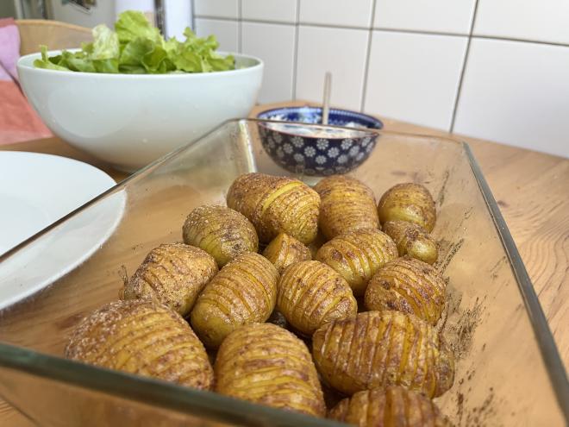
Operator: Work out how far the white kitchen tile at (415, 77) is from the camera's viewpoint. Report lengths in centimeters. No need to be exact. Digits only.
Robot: 114
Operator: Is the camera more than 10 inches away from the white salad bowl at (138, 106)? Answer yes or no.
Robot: yes
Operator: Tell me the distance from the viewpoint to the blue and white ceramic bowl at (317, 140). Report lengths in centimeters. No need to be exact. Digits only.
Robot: 76
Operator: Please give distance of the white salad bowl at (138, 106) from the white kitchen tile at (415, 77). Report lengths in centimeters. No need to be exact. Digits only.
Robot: 53
